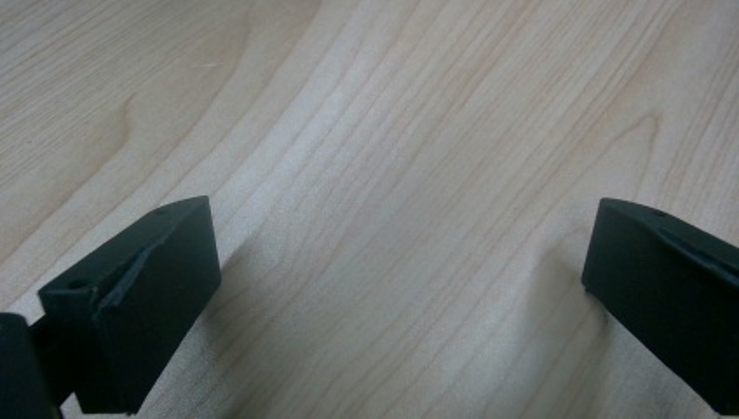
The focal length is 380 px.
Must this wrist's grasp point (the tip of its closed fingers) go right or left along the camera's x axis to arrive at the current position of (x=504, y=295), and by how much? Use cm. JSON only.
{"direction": "right", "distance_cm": 3.2}

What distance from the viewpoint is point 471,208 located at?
5.01 inches

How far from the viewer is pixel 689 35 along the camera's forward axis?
154mm

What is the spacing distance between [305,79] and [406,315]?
94 mm

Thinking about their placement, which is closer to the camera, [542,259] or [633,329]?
[633,329]

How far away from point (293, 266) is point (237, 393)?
39 millimetres

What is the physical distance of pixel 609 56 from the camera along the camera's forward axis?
15.0 cm

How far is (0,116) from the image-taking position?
0.139 metres

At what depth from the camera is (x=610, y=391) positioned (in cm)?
10.7

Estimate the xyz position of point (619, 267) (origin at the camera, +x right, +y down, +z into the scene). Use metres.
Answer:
(0.055, 0.013, 0.083)

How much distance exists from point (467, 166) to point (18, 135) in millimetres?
162

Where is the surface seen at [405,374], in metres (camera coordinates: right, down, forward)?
(0.010, 0.048, 0.110)

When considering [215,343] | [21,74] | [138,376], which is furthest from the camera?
[21,74]

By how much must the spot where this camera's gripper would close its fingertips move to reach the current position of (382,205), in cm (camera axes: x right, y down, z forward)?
(-0.6, -0.4, 1.6)

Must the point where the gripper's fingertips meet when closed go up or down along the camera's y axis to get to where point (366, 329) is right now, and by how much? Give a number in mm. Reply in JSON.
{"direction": "down", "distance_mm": 34}

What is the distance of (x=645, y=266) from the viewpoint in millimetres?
76

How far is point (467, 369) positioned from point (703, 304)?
2.42 inches

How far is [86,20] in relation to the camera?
0.511ft

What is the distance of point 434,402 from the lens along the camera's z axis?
10.7 cm

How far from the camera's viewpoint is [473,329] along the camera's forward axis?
0.114 m

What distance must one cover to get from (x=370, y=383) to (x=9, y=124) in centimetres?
15.7

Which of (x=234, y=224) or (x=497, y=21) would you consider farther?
(x=497, y=21)

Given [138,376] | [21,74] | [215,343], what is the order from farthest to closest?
1. [21,74]
2. [215,343]
3. [138,376]

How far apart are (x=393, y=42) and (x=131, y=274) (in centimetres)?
12.8

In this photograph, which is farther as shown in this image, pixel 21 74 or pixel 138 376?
pixel 21 74

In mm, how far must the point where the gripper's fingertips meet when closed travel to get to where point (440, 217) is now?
20

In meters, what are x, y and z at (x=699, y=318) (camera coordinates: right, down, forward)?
(0.058, 0.019, 0.066)
